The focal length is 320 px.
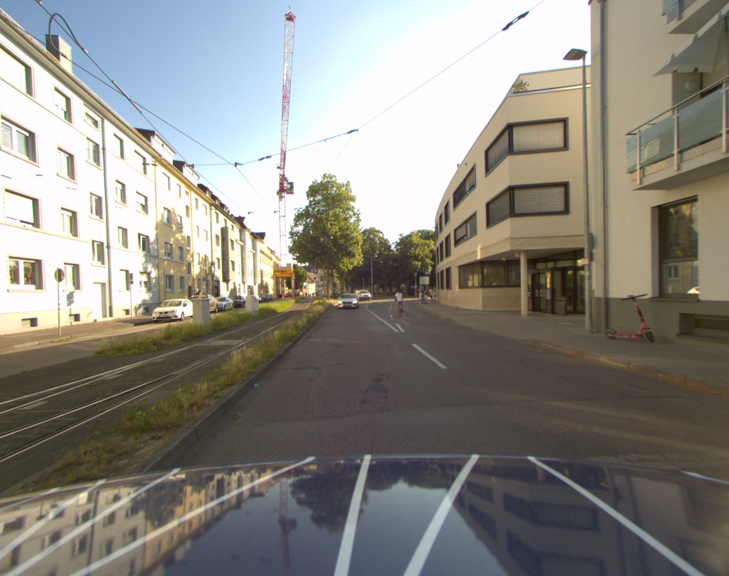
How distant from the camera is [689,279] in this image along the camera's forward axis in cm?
750

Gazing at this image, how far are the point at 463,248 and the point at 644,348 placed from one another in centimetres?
1697

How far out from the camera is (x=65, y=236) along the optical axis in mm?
17142

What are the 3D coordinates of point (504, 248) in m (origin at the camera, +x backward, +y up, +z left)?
(-16.05, 1.99, -7.08)

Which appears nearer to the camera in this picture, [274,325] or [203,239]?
[274,325]

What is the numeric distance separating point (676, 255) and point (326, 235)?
34882mm

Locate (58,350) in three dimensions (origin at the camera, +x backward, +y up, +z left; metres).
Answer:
(-11.12, -2.17, 10.64)

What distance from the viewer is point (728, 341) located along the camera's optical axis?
21.0 ft

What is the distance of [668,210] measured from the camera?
7955 mm

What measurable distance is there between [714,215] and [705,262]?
1.01 meters

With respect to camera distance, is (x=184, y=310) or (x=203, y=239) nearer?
(x=184, y=310)

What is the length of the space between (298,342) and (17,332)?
530 inches

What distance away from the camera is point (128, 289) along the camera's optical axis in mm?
22713

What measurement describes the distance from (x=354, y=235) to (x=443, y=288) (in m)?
15.6

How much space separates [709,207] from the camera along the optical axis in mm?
6777

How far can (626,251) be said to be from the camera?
8839mm

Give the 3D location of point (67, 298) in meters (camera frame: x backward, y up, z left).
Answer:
(-17.04, -0.59, 15.73)

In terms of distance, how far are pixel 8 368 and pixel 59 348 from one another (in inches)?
145

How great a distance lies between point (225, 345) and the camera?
34.8 feet

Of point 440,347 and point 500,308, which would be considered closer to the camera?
point 440,347

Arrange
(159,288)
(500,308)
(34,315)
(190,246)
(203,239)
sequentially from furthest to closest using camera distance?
(203,239) → (190,246) → (159,288) → (500,308) → (34,315)

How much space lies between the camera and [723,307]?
257 inches

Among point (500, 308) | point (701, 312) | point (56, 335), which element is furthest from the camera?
point (500, 308)
